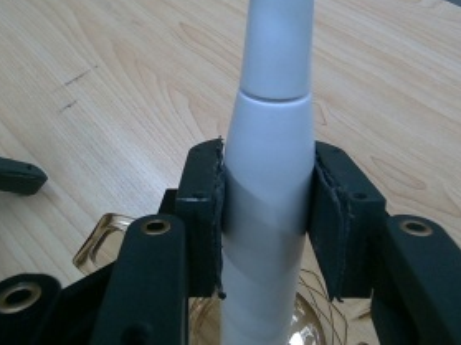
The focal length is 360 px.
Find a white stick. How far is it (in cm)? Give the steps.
Location: (270, 149)
Endpoints: (227, 145), (313, 147)
Apparent size = √((313 - 227)² + (147 - 145)²) = 86 px
True size ≈ 2.0 cm
Distance = focal length · true size / apparent size = 360 · 2.0 / 86 = 8.4 cm
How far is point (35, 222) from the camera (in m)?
0.215
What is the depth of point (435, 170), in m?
0.228
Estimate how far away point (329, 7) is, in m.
0.318
